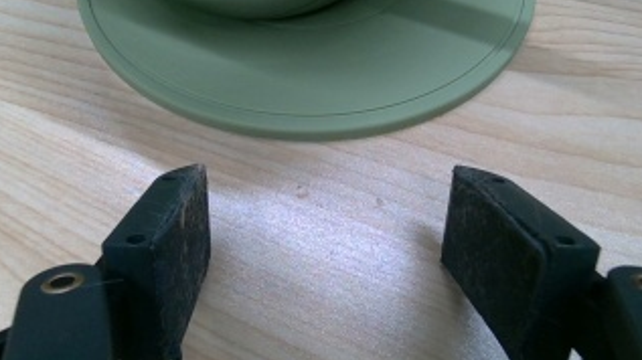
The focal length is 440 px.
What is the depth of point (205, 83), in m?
0.129
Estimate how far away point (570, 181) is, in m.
0.119
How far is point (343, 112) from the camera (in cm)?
12.5
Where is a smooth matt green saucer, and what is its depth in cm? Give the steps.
Pixel: (345, 71)
Opposite edges: (92, 40), (521, 40)
Span in pixels = 521 - 92 = 429 px
Real span ≈ 13.7 cm
Distance = focal length × real span / span in pixels = 440 × 13.7 / 429 = 14.1 cm
